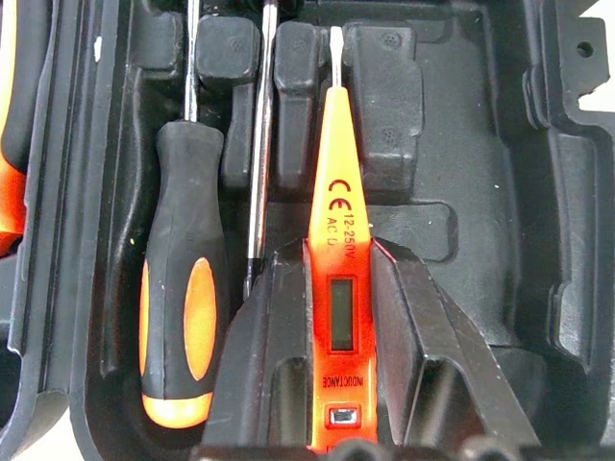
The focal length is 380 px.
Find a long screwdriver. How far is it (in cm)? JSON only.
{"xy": [180, 289], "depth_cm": 9.4}
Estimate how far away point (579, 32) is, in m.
0.105
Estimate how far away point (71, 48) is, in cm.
10.0
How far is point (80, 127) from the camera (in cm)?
9.6
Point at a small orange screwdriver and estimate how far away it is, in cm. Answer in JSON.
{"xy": [333, 289], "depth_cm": 9.1}
